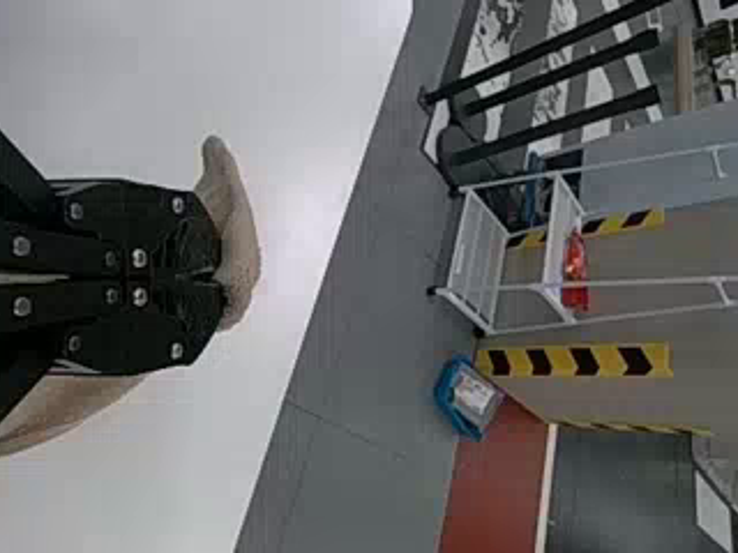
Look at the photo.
distance from camera to the spot at (328,427) in m? Answer in JSON.

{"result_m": 1.60}

Please identify which of the spot at (720,505) and the spot at (729,247) is nearest the camera. Answer in JSON.

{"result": "spot at (729,247)"}

Along the viewing direction, how far away is the spot at (109,72) in m? Answer in JSON.

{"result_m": 0.42}

Can you tell if the spot at (686,478) is more than 4 m away from the camera? Answer in JSON.

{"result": true}

Which of the spot at (77,28) and the spot at (187,109) is at the greater distance from the camera? Answer in JSON.

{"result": "spot at (187,109)"}

Now find how far the spot at (187,109) is from the spot at (720,505). I need it in m. Answer in JSON.

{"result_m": 7.59}

Please determine how far apart the spot at (328,427) and the spot at (109,72) are. I need it in m. Answer in JSON.

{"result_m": 1.34}

